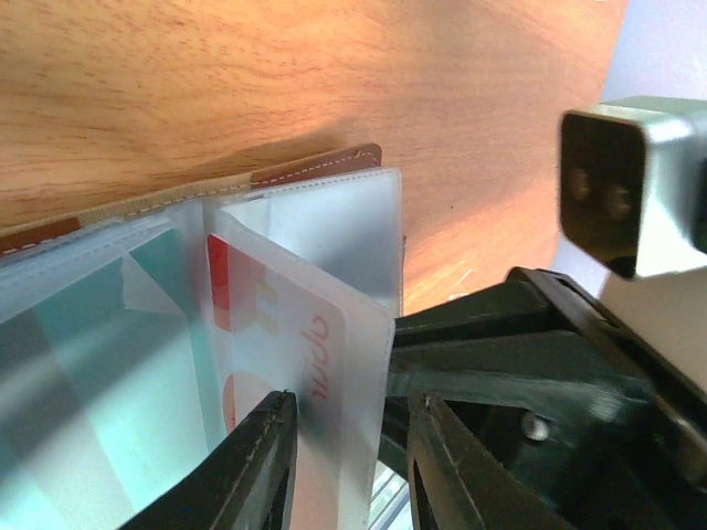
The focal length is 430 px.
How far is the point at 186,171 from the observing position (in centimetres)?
10.7

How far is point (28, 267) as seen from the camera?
0.07 metres

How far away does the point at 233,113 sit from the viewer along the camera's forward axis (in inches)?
4.44

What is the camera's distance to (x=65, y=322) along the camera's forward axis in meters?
0.08

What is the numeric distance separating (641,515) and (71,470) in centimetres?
12.8

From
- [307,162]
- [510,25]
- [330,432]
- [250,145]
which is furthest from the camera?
[510,25]

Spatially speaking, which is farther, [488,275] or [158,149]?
[488,275]

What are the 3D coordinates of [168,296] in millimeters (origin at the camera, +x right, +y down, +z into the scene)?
(-42, 8, 101)

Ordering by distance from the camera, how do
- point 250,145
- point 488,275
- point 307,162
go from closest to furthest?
point 250,145
point 307,162
point 488,275

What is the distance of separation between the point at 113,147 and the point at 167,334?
0.04 metres

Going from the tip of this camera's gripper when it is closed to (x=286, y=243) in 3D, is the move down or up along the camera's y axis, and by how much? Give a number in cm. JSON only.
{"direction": "up", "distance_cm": 3.9}

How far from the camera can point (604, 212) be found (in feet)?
0.39

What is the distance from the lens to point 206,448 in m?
0.13

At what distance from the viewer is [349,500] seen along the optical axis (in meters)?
0.10

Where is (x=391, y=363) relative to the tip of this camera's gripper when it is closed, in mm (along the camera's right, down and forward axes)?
(10, -7, 19)

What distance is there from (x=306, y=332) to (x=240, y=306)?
0.078 ft

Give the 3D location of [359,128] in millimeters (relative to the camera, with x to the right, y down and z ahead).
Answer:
(3, -49, 158)

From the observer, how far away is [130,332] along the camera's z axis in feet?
0.31

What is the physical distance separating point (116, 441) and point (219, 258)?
0.155ft

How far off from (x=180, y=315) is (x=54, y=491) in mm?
43

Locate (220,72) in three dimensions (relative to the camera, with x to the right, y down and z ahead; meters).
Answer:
(-0.032, -0.047, 0.106)

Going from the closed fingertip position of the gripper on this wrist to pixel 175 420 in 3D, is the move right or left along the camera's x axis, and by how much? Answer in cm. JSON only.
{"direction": "left", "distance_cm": 4.6}

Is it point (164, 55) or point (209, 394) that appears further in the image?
point (209, 394)

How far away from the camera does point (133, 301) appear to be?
0.302 ft

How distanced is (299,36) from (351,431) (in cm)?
10.6

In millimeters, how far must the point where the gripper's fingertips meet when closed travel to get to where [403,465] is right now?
41

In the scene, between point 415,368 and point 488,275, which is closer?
point 415,368
